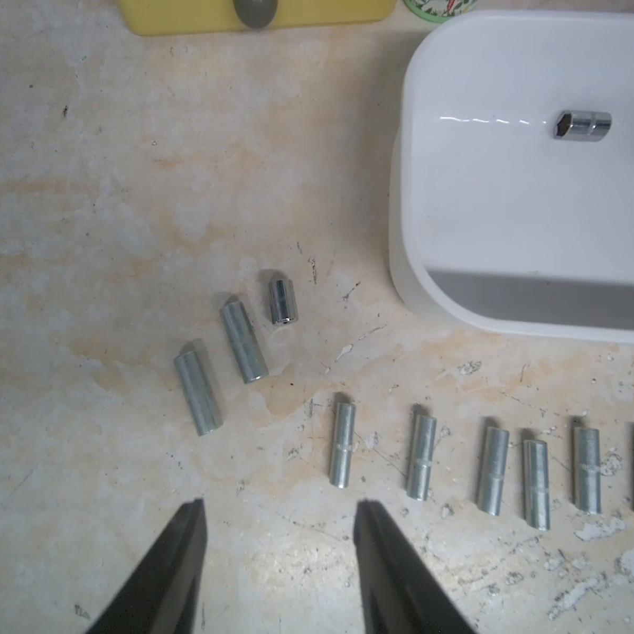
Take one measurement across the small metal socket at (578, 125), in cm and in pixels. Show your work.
Actual size ≈ 3.7 cm
Edge pixels: (555, 124), (610, 127)
Size in pixels = √((610 − 555)² + (127 − 124)²) = 55 px
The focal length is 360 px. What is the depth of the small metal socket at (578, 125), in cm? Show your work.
Depth = focal length × actual size ÷ size in pixels = 360 × 3.7 ÷ 55 = 24.2 cm
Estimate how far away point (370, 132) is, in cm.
25.3
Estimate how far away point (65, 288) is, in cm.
24.1
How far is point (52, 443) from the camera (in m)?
0.23
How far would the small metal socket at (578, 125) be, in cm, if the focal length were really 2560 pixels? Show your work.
Depth = focal length × actual size ÷ size in pixels = 2560 × 3.7 ÷ 55 = 172.2 cm
